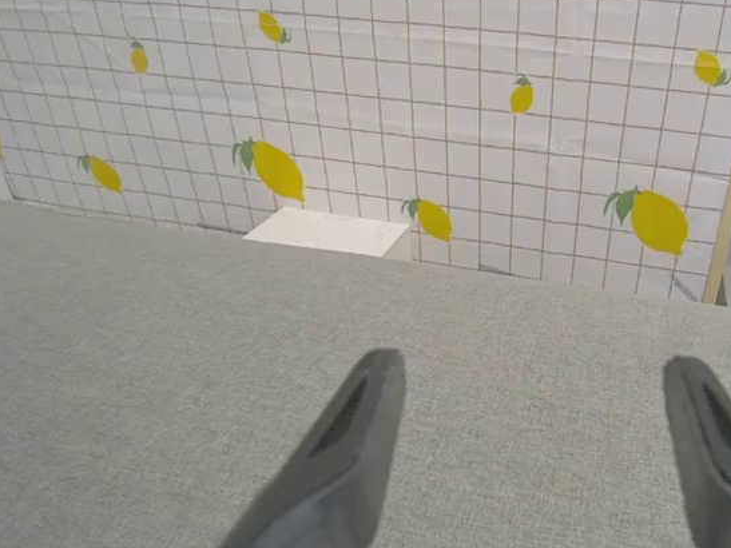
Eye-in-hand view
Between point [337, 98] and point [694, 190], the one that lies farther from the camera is point [337, 98].
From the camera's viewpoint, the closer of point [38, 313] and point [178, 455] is point [178, 455].
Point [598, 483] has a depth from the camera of 10.8 inches.
